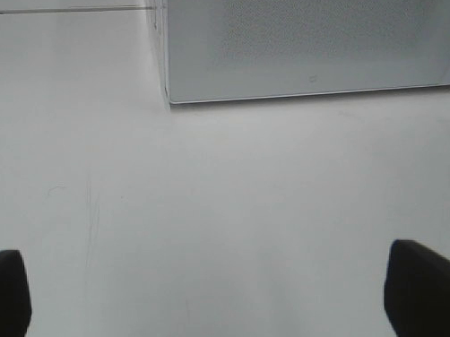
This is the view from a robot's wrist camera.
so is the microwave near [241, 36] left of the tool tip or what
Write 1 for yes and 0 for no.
0
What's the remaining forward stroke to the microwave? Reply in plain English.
14.9 in.
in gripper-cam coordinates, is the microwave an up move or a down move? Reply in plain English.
Up.
